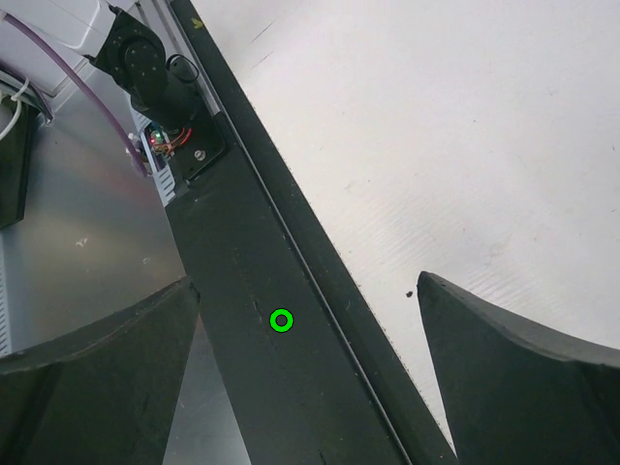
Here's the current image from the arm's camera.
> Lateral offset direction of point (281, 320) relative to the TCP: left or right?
For point (281, 320), it's left.
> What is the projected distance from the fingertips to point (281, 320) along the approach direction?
0.090 meters from the fingertips.
